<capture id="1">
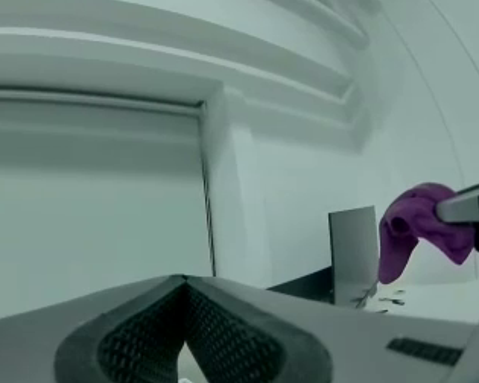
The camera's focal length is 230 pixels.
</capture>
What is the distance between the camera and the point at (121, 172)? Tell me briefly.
0.782 metres, roughly.

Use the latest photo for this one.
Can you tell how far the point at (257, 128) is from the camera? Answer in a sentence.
The depth is 0.968 metres.

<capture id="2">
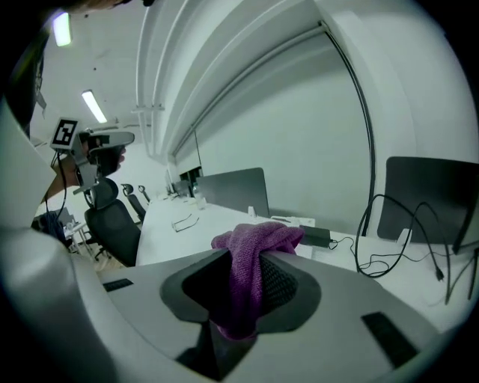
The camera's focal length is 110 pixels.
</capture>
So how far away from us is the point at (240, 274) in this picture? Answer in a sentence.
I'd say 0.084 metres.

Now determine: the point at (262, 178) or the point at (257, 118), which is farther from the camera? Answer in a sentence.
The point at (257, 118) sits farther back.

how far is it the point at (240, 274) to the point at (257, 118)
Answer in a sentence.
My estimate is 0.867 metres.

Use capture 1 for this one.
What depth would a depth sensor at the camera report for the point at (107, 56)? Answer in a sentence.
The point at (107, 56) sits about 0.617 metres away.

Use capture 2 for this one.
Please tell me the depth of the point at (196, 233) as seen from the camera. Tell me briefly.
About 0.526 metres from the camera.

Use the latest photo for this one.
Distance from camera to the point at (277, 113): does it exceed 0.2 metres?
yes

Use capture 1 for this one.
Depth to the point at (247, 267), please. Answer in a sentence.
I'd estimate 0.773 metres.

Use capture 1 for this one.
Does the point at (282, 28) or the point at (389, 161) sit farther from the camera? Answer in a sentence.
The farther one is the point at (389, 161).

